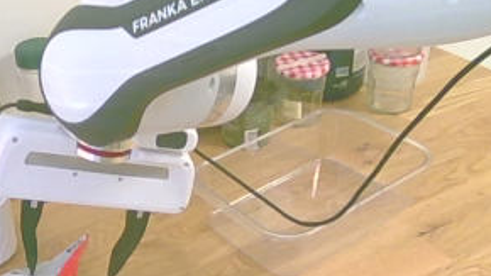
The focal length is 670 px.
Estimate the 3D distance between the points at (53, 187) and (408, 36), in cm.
37.8
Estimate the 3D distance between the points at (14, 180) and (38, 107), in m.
0.074
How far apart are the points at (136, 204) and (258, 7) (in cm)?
33.4
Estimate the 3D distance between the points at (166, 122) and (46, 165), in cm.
18.4
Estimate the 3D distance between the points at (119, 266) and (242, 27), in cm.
39.5
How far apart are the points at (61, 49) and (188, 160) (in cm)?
22.3
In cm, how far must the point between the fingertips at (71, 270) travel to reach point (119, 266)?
5.2
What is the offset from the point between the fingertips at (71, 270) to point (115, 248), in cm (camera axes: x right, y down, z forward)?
4.9, -2.4, -0.9
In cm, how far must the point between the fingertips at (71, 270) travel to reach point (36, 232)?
7.0
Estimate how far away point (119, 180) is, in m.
0.661
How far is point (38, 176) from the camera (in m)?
0.642
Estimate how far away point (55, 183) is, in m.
0.650
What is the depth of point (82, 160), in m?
0.644
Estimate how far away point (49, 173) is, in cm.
64.3
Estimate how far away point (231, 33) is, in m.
0.386
